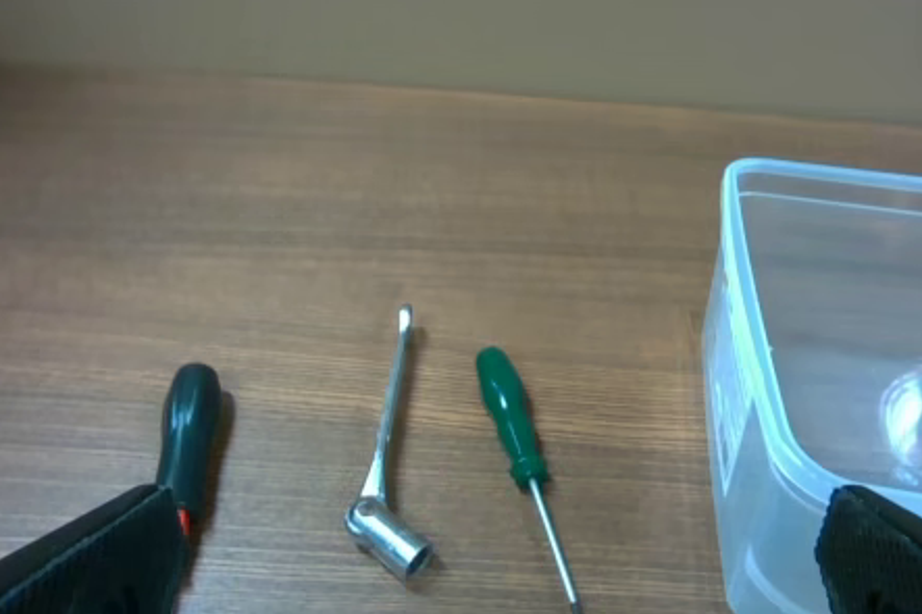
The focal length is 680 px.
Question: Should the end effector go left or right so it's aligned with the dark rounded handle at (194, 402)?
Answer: Left

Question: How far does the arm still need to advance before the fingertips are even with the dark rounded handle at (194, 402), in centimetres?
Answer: 15.9 cm

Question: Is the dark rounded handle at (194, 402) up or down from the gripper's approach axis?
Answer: Down

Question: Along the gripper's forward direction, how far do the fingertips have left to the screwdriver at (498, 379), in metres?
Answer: 0.188 m

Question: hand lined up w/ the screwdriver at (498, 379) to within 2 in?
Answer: No

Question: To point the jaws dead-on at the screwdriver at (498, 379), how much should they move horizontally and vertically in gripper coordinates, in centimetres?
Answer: 0.4 cm to the left, then 10.7 cm down

